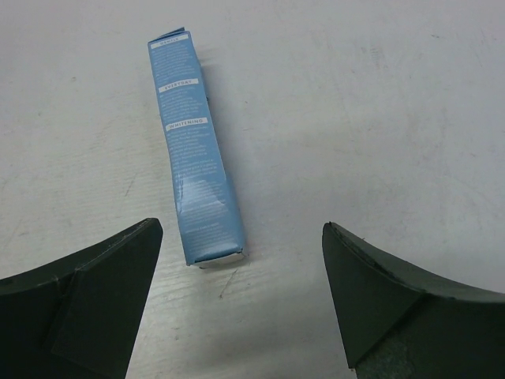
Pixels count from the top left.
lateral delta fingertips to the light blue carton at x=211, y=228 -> left: 2 cm
